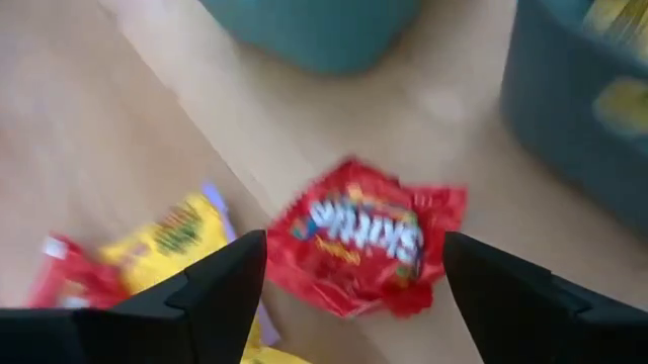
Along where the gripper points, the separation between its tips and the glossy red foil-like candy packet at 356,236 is 1.9 centimeters.
